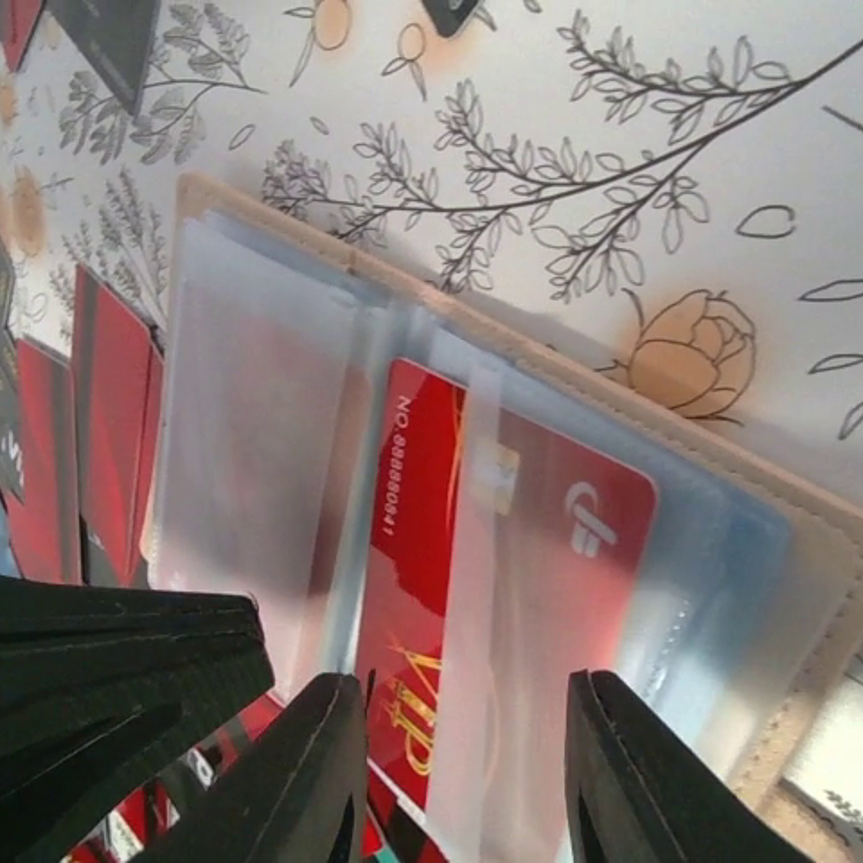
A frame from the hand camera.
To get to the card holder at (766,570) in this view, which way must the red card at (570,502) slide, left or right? Right
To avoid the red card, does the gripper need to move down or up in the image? Down
